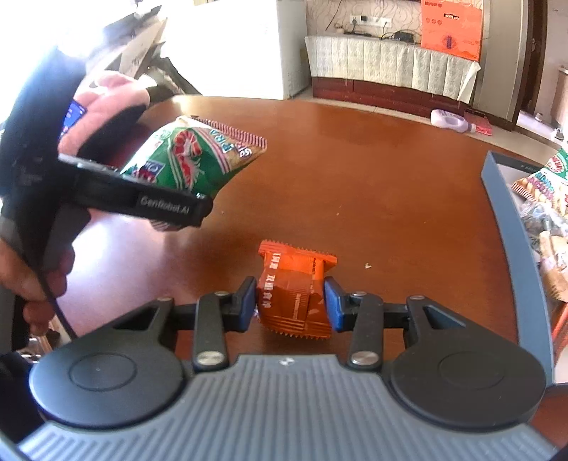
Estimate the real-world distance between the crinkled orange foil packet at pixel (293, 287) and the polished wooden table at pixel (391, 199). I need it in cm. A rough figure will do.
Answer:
20 centimeters
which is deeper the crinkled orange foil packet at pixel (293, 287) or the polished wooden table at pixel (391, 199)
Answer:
the polished wooden table
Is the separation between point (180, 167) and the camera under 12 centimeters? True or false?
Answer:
false
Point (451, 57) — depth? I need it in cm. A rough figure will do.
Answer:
118 centimeters
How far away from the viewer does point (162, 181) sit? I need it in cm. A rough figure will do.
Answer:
20 centimeters
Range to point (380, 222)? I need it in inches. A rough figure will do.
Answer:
10 inches
